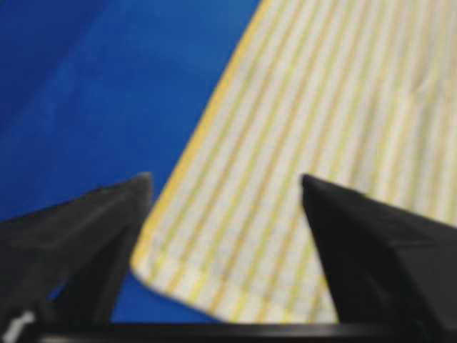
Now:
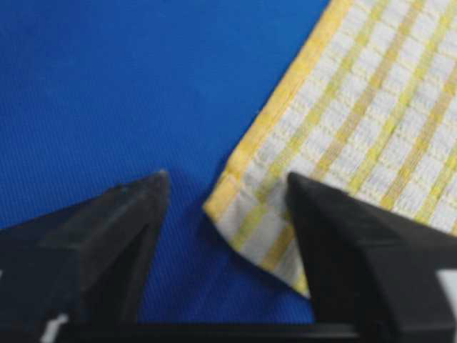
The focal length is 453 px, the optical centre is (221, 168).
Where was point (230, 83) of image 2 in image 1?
hidden
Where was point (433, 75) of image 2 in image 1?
[257, 170]
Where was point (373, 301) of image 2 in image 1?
on the gripper
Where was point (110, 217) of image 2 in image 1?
on the gripper
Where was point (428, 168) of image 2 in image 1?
[258, 224]
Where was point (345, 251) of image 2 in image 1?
on the gripper
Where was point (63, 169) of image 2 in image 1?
hidden
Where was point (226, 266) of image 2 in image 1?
[141, 297]
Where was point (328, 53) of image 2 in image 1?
[194, 165]
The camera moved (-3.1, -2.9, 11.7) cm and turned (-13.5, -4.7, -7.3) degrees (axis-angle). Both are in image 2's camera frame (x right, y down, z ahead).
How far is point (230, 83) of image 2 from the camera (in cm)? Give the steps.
Match in image 1: hidden, so can't triangulate
Depth by eye: about 17.9 cm
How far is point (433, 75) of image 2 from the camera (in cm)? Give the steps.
Match in image 1: (257, 170)
Lens distortion: small
Without the rotation = (257, 170) rotated by (13.5, 4.7, 7.3) degrees = (303, 68)
Shift in x = 303 - 433 = -130 px
Pixels from centre = 303 - 221 = 82 px
Depth = (focal length * move right - pixels from centre * move ahead) / shift = (453 * (-3.1) - 82 * 11.7) / (-130) = (-1404.3 - 959.4) / (-130) = -2363.7 / (-130) = 18.2 cm
